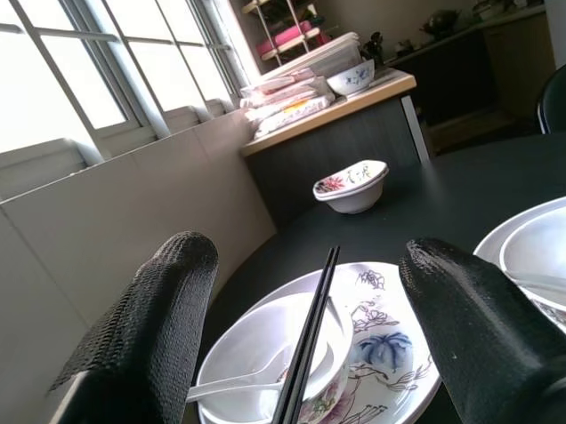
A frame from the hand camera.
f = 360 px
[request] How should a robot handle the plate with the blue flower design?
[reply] Grip the rim gently and keep it level.
[request] Between point (288, 145) and the white bowl near (256, 349), which is further from where the shot was taken?
[reply] point (288, 145)
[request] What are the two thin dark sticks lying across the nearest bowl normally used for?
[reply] They are chopsticks, used for picking up food when eating.
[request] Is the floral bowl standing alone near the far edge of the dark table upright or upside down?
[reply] Upright
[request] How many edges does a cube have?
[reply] Twelve edges
[request] How far from the camera would you say the white spoon near (226, 385) is? In meters, please. Number only.
[reply] 0.284
